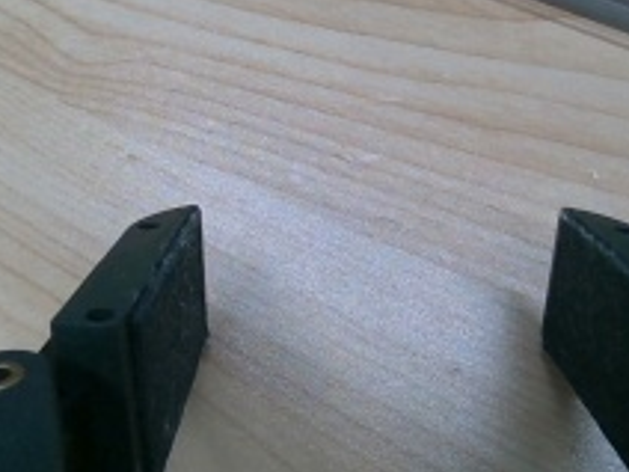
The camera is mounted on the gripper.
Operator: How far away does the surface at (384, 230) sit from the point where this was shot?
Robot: 11.5 centimeters
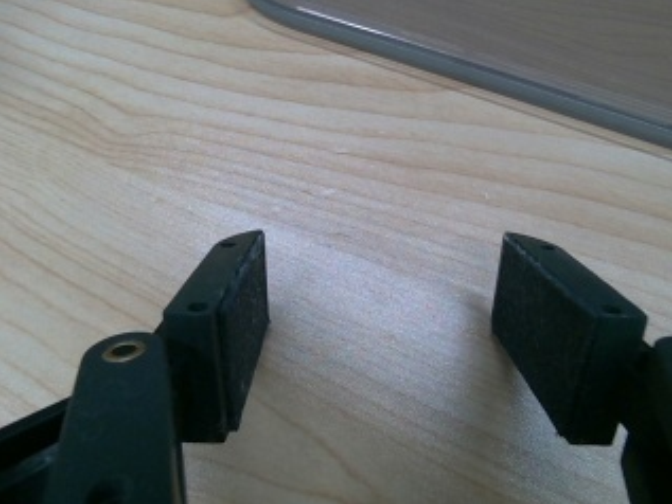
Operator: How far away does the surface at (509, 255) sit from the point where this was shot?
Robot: 8.8 centimeters
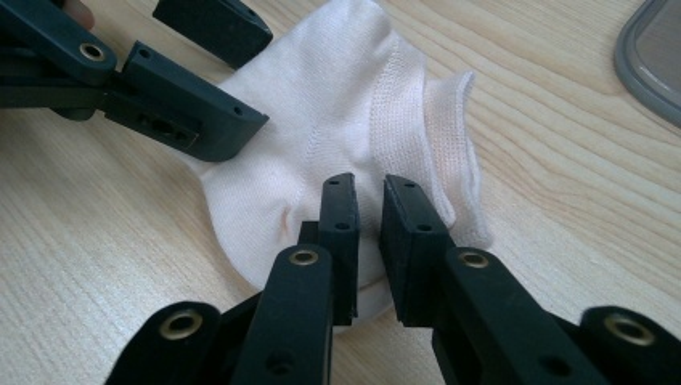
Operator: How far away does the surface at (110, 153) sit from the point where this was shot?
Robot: 13.0 centimeters
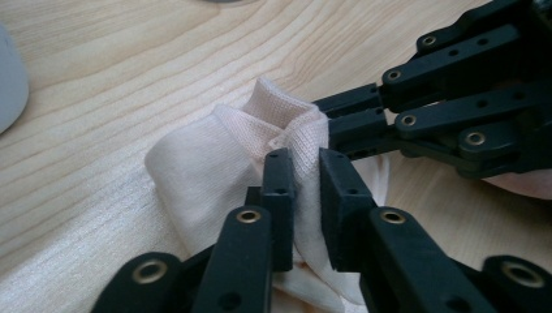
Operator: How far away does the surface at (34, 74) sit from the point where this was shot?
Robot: 12.4 centimeters
